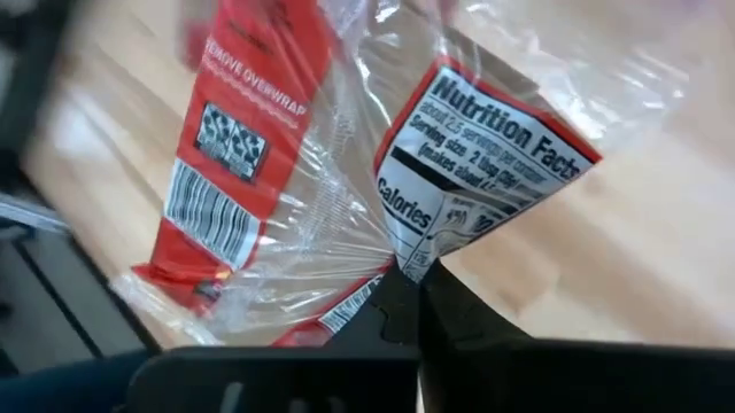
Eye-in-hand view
(1) How far from the camera would you say point (72, 188) is? I need it in mm. Tell me briefly.
Solution: Judging by eye, point (72, 188) is 475 millimeters from the camera.
(2) Which is the more faraway one, point (418, 302) or point (603, 194)? Use a full sentence.
Solution: Between point (418, 302) and point (603, 194), the object deeper in the scene is point (603, 194).
(3) Which has the larger distance to the camera, point (637, 297) or point (141, 250)? Use a full sentence.
Solution: Of point (637, 297) and point (141, 250), the more distant from the viewpoint is point (141, 250).
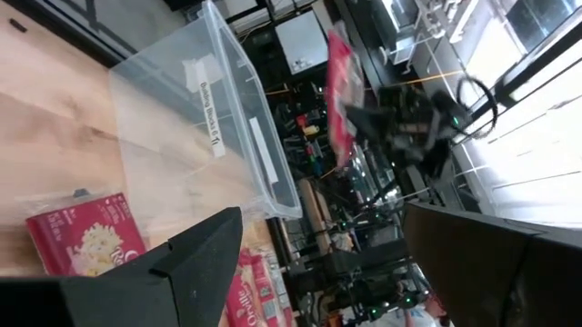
(4) How far from the camera would you say point (154, 189) is? I need it in mm. Tell me briefly.
Solution: Judging by eye, point (154, 189) is 312 millimeters from the camera.
(5) Which is the more faraway one, point (491, 182) or point (256, 254)? Use a full sentence.
Solution: Between point (491, 182) and point (256, 254), the object deeper in the scene is point (491, 182).
(6) Which has the larger distance to the camera, point (254, 288) or point (417, 213)? Use a full sentence.
Solution: Of point (254, 288) and point (417, 213), the more distant from the viewpoint is point (254, 288).
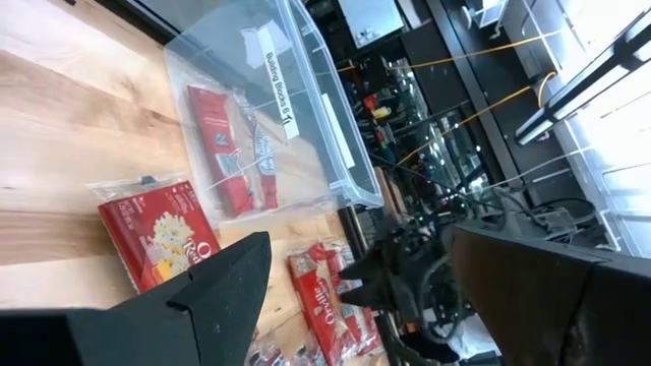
(7) How far from the camera would you say point (83, 63) is? I need it in mm. Tell me briefly.
Solution: Judging by eye, point (83, 63) is 255 millimeters from the camera.
(8) Which is the more faraway one, point (523, 177) or point (172, 92)? Use a full sentence.
Solution: Between point (523, 177) and point (172, 92), the object deeper in the scene is point (523, 177).
(9) Which has the larger distance to the camera, point (69, 298) or point (558, 170)? Use a full sentence.
Solution: Of point (69, 298) and point (558, 170), the more distant from the viewpoint is point (558, 170).
